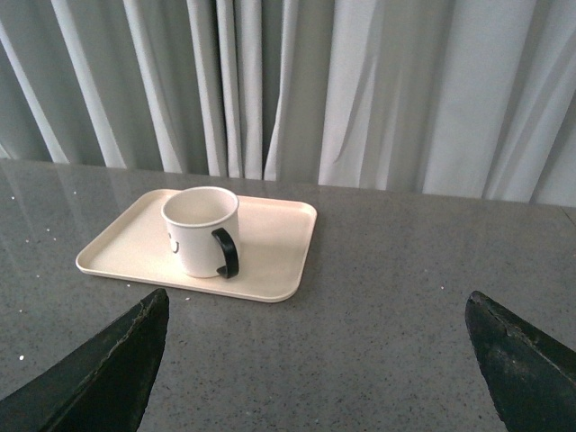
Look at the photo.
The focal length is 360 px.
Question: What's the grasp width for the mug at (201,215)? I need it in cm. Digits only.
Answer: 8.2

